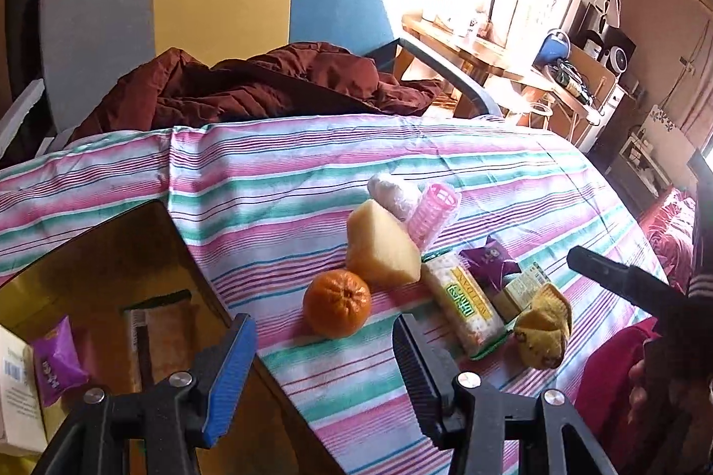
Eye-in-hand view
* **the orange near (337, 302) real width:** 4.7 cm
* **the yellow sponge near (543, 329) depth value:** 20.7 cm
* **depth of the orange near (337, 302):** 19.9 cm
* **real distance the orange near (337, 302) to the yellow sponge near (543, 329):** 18.4 cm
